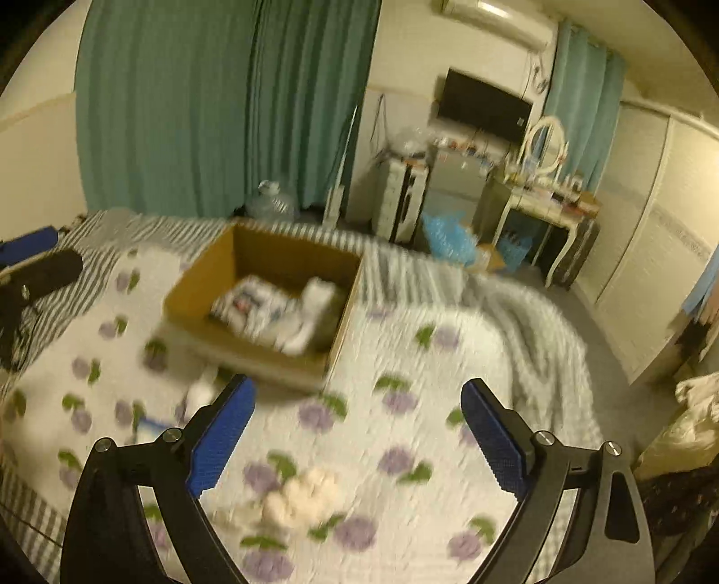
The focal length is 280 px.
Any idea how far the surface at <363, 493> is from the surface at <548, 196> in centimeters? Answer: approximately 218.0 centimeters
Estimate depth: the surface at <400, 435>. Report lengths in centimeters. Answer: approximately 32.3 centimeters
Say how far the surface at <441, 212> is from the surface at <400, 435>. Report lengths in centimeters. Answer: approximately 170.1 centimeters
